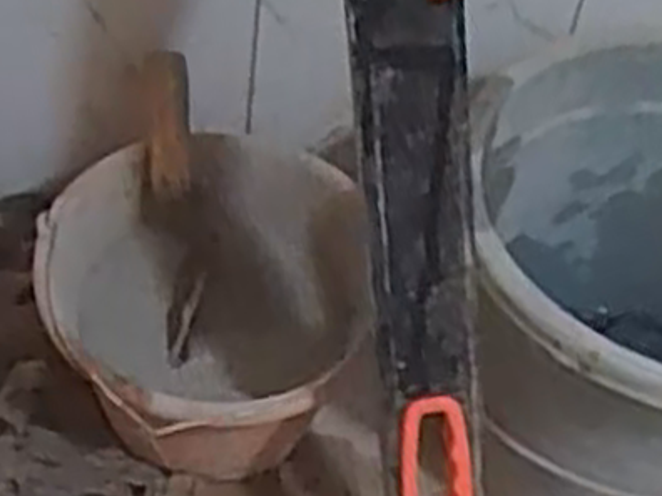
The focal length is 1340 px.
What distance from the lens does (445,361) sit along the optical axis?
76.6 centimetres

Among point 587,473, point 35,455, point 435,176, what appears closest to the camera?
point 435,176

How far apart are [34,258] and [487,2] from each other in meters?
0.408

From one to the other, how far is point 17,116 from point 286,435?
1.128 ft

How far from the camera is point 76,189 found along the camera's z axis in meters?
1.022

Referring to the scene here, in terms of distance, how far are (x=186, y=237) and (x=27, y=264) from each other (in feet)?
0.482

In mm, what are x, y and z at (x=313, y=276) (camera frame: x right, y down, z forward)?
(-13, 21, 996)

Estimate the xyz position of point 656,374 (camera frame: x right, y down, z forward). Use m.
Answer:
(0.172, 0.068, 0.732)

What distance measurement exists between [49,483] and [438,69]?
0.449m

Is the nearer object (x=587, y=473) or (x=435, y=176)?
(x=435, y=176)

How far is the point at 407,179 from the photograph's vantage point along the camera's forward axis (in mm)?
717

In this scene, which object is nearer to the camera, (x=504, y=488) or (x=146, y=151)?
(x=504, y=488)

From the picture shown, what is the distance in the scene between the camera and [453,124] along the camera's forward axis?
2.319 ft

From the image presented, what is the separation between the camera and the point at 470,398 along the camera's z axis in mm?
780

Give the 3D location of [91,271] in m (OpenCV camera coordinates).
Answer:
(-0.192, 0.019, 1.063)

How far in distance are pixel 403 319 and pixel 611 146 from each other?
291 millimetres

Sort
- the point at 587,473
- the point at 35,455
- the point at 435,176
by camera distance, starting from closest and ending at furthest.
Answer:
the point at 435,176, the point at 587,473, the point at 35,455

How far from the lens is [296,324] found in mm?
1012

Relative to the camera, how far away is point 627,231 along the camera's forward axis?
1.032m

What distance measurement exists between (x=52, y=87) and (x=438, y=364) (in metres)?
0.444

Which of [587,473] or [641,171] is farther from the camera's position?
[641,171]

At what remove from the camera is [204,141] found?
1022 millimetres

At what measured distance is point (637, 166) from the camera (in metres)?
0.992
